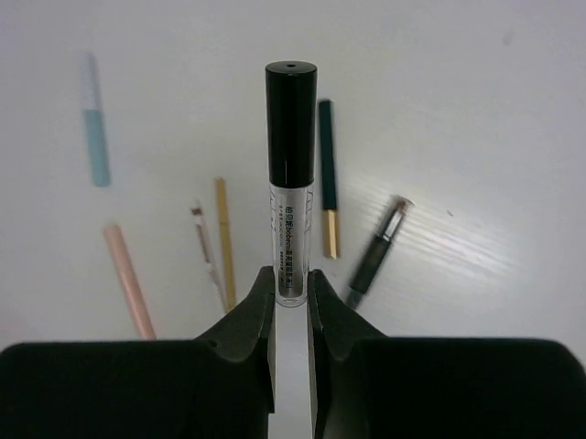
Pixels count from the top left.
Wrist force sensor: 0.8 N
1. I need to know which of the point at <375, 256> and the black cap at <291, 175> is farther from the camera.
point at <375, 256>
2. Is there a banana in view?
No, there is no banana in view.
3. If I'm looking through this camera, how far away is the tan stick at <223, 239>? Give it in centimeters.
31.8
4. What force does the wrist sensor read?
The wrist force sensor reads 0.8 N.
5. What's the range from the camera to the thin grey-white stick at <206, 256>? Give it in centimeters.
32.1
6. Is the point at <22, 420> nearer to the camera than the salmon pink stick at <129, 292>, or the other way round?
point at <22, 420>
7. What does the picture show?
A black gripper is at a clear tube with a black top, above a pale surface with several thin, stick-like items scattered on it.
